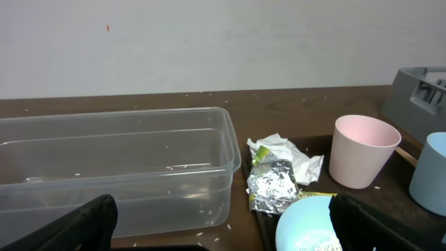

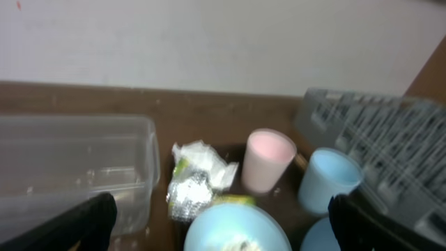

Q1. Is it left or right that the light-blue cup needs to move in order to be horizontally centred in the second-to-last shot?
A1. left

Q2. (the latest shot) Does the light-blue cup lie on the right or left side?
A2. right

